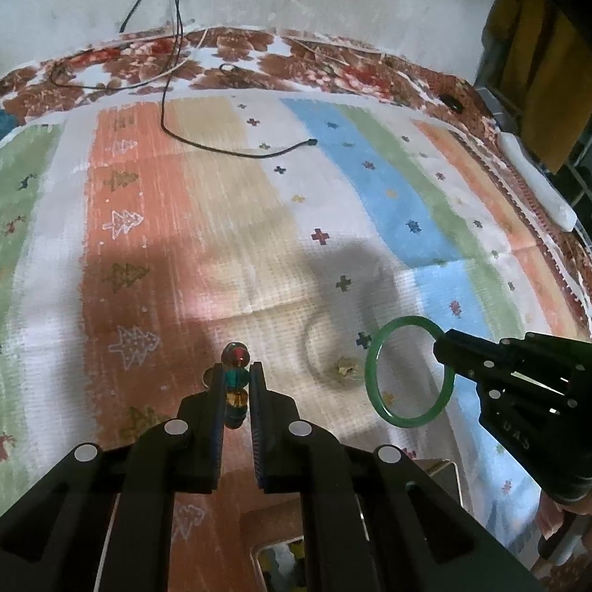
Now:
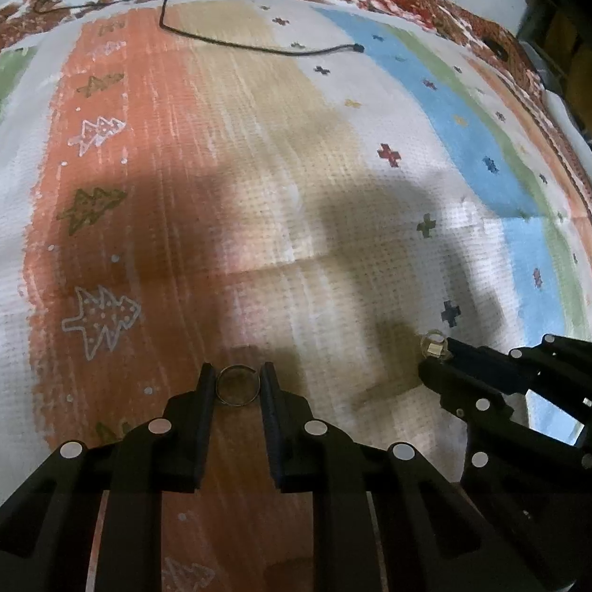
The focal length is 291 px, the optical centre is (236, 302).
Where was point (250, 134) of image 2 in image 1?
[226, 230]
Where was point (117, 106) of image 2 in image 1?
[136, 203]
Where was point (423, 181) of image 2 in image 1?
[345, 252]
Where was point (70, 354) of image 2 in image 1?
[114, 365]
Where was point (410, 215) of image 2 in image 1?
[331, 277]
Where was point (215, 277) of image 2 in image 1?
[203, 322]
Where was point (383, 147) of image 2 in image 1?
[316, 231]
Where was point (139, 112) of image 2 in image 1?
[152, 209]
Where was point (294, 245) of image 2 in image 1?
[251, 302]
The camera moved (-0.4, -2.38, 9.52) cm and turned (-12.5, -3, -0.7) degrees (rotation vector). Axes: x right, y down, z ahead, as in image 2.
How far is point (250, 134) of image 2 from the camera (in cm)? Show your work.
Same point in image 1: (226, 230)
Lens distortion: too large to triangulate
Depth ≈ 16.0 cm
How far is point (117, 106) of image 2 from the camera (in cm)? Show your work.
Same point in image 1: (136, 203)
Lens distortion: too large to triangulate
Depth ≈ 16.2 cm
